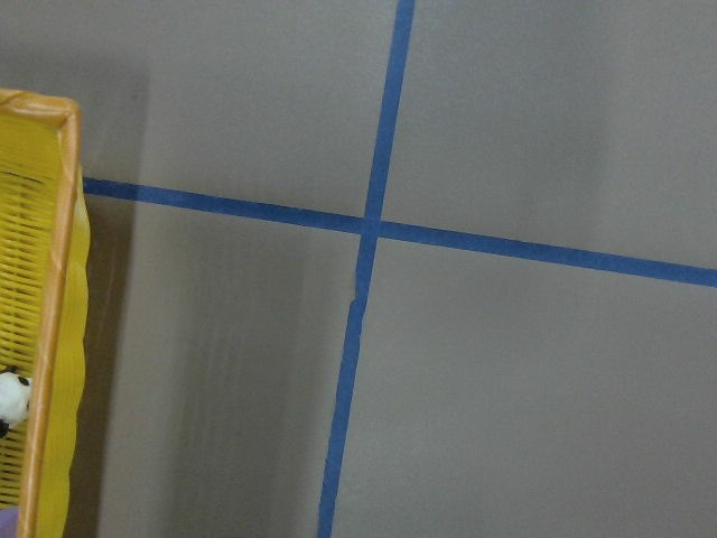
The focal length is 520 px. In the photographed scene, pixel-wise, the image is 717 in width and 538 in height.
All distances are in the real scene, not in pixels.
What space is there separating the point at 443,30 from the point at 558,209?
0.12m

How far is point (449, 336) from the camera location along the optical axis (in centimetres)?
31.1

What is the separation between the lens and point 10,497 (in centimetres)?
32.9

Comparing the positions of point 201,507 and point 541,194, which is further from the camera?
point 201,507

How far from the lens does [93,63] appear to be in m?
0.32

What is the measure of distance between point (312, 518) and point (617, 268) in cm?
24.0

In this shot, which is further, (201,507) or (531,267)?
(201,507)

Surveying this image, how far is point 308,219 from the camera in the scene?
1.025ft

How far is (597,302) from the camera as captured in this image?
0.999ft

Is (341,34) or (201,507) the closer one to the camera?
(341,34)

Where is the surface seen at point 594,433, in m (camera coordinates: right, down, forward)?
(0.140, 0.099, 0.309)

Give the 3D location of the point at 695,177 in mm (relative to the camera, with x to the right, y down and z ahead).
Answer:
(192, -51, 297)

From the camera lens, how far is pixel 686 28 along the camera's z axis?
0.959ft

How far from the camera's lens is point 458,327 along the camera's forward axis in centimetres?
31.1

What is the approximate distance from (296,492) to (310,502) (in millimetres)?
11

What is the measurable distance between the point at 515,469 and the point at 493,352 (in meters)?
0.07

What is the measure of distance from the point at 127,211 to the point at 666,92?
325 millimetres

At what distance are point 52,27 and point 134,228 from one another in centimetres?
13.4

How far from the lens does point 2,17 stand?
0.32 metres

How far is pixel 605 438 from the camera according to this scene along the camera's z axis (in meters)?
0.31

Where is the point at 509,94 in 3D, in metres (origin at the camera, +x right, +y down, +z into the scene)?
(0.087, -0.100, 0.301)
